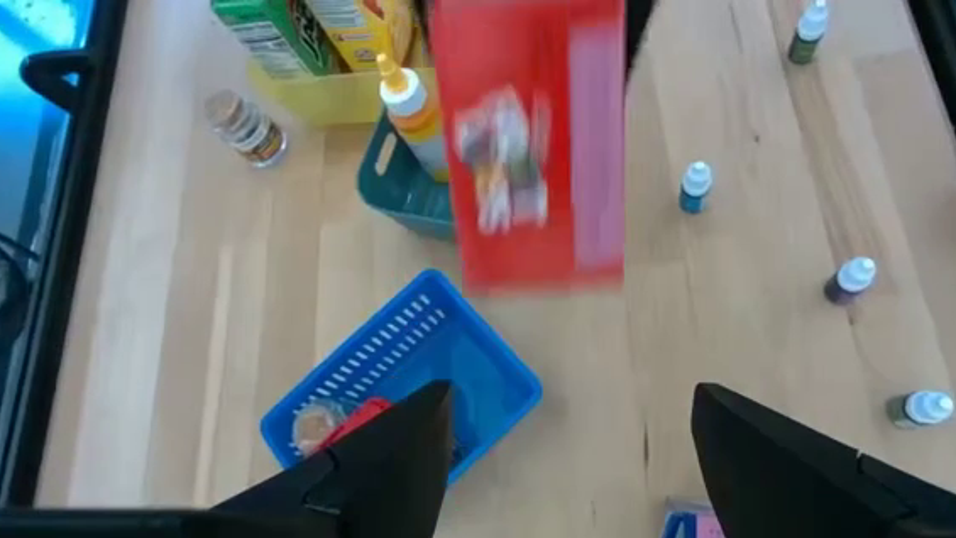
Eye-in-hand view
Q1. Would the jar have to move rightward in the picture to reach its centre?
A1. yes

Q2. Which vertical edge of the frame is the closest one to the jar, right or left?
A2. left

